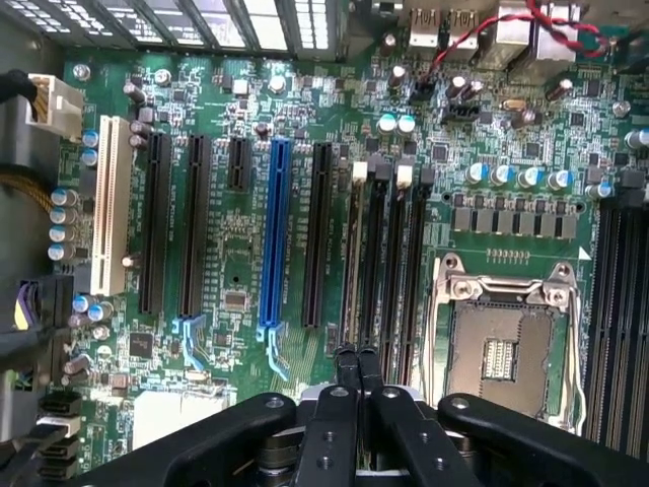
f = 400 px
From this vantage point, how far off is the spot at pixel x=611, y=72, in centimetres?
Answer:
Approx. 19.6 cm.
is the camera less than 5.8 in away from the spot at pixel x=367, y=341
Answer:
No.
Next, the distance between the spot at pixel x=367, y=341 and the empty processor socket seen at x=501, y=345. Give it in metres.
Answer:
Approx. 0.067 m.
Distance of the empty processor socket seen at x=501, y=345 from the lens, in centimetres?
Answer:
Approx. 19.8 cm.
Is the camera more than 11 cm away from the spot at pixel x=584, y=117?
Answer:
Yes.
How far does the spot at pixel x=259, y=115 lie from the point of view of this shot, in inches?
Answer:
Approx. 7.9 in.
